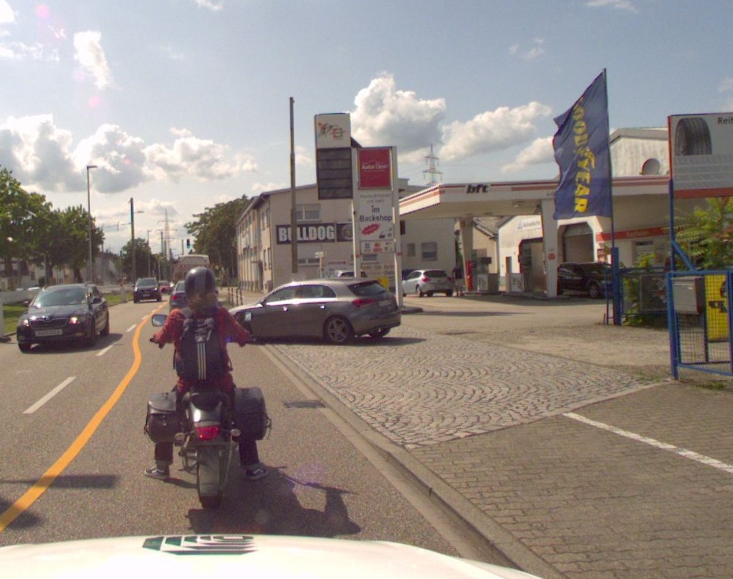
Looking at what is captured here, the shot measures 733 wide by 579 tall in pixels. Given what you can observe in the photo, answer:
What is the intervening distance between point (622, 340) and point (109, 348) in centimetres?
1032

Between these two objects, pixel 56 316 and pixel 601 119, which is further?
pixel 601 119

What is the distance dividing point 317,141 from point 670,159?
17.6 metres

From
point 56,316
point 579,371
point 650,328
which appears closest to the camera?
point 579,371

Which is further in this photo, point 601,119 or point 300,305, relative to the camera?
point 601,119

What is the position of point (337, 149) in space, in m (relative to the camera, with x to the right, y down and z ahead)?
(-1.30, -5.21, 26.04)

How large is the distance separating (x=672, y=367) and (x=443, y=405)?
13.8 ft

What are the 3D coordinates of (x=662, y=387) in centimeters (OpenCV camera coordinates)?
(317, 109, 891)

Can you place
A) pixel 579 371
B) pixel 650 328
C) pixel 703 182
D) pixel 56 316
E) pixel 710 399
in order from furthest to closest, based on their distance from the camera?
pixel 650 328 > pixel 56 316 > pixel 579 371 > pixel 703 182 > pixel 710 399

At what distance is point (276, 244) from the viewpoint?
163ft

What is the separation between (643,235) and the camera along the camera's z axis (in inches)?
1512

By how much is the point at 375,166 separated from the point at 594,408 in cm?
1957

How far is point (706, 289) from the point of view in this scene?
955 cm

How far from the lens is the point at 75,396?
27.5 feet

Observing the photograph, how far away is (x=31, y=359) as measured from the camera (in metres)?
12.6

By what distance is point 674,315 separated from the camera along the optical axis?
374 inches

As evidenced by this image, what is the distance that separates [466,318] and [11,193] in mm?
49903

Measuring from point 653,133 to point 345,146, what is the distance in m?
18.2

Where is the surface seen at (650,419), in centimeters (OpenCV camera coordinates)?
(248, 118, 724)

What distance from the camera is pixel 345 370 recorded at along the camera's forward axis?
10803 mm

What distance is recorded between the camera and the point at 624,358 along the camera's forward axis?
11.6m

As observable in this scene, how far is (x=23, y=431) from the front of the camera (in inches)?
248

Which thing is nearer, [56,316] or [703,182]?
[703,182]
